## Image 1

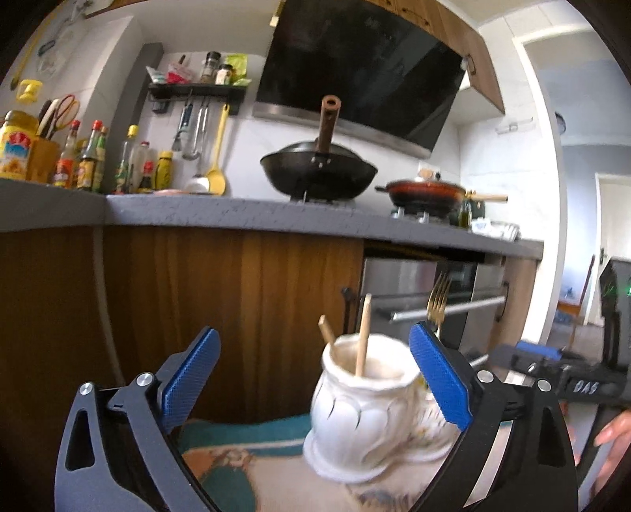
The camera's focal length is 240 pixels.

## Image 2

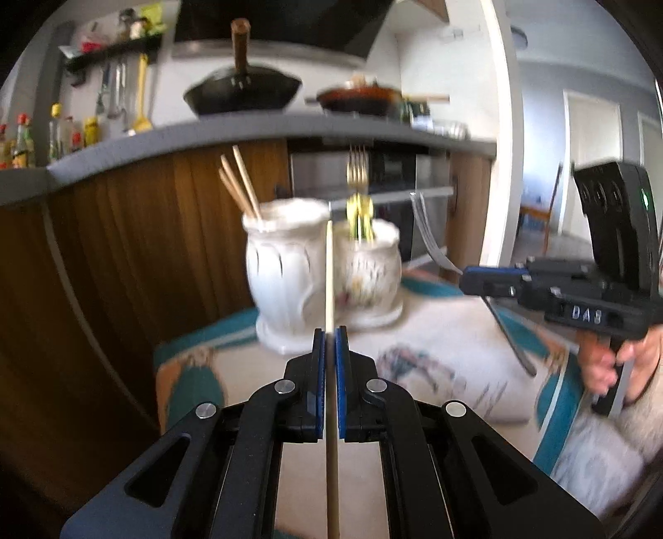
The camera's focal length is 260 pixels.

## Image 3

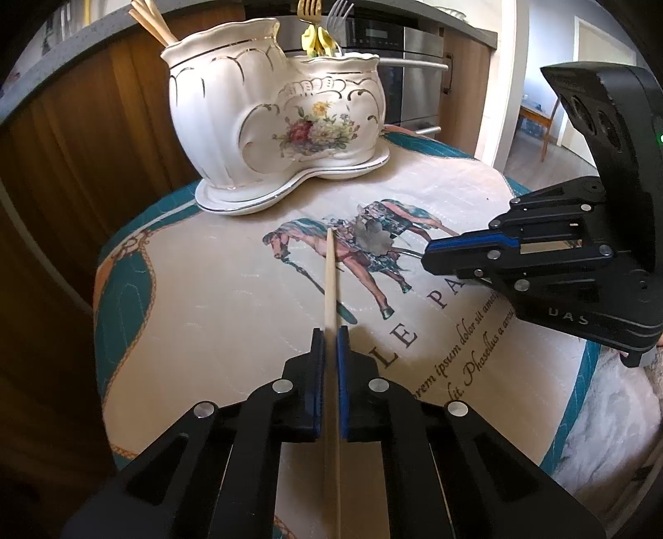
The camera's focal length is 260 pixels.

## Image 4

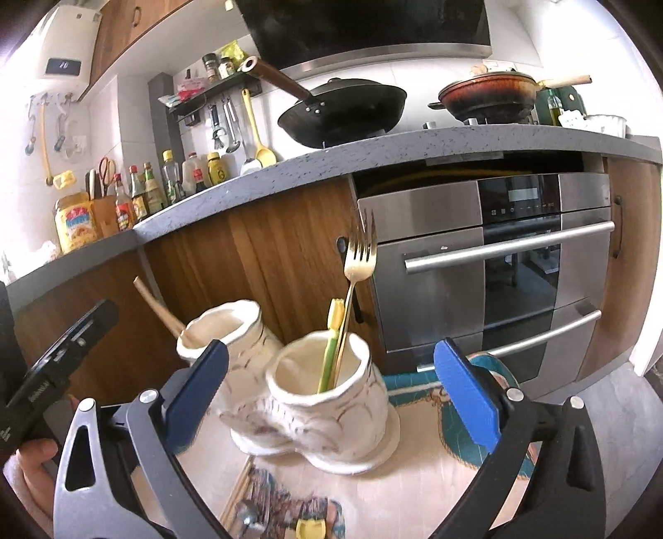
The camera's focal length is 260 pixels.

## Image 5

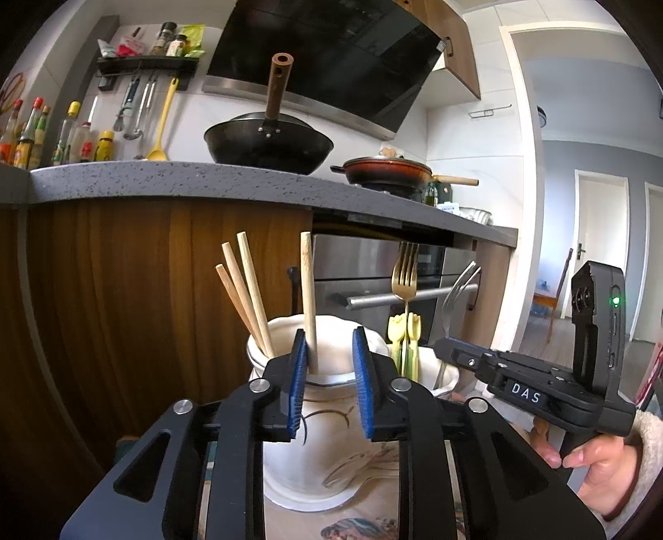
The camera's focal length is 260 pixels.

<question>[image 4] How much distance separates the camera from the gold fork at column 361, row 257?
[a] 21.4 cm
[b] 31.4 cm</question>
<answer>[a]</answer>
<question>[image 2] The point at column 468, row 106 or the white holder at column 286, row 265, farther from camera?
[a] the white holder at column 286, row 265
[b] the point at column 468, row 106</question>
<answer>[b]</answer>
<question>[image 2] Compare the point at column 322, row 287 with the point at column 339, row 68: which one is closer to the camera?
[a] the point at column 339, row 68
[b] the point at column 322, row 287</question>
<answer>[b]</answer>
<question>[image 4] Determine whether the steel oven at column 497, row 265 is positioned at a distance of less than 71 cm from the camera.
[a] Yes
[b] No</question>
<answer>[a]</answer>
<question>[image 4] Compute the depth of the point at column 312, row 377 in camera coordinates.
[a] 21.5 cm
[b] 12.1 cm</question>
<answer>[a]</answer>
